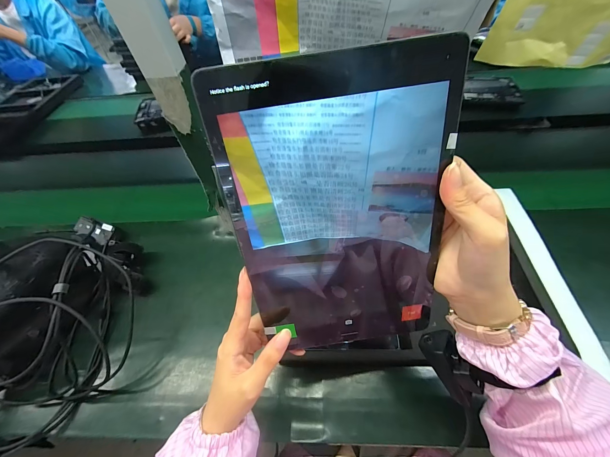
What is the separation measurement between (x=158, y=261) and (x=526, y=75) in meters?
1.336

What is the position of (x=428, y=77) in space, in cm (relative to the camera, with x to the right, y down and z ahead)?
(7.8, -9.5, 16.1)

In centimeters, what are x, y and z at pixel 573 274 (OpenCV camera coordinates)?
(51.7, 8.8, 49.4)

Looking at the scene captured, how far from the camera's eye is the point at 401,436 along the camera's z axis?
0.368 metres

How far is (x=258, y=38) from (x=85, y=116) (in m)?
1.176

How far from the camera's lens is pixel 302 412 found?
386 mm

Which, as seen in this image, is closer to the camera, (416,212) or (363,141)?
(363,141)

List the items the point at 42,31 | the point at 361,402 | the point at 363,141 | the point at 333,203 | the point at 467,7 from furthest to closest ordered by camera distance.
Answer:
1. the point at 42,31
2. the point at 361,402
3. the point at 467,7
4. the point at 333,203
5. the point at 363,141

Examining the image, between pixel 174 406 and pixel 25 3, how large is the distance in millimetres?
1731

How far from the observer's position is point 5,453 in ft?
1.144

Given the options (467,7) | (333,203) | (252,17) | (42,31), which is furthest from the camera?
(42,31)

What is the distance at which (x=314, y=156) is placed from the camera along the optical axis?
7.05 inches

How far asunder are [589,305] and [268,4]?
70.7 centimetres

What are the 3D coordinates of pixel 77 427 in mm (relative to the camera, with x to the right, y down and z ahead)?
(-343, 302, 389)

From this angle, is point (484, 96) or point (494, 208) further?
point (484, 96)

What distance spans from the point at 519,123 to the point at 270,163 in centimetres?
83.6

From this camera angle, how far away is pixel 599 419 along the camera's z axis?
214mm

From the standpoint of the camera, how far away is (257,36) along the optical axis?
0.310 metres

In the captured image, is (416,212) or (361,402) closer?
(416,212)

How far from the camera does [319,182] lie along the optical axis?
18.8 centimetres

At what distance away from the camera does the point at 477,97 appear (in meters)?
0.781

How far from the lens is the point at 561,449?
8.95 inches

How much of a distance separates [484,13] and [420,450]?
64.0 cm
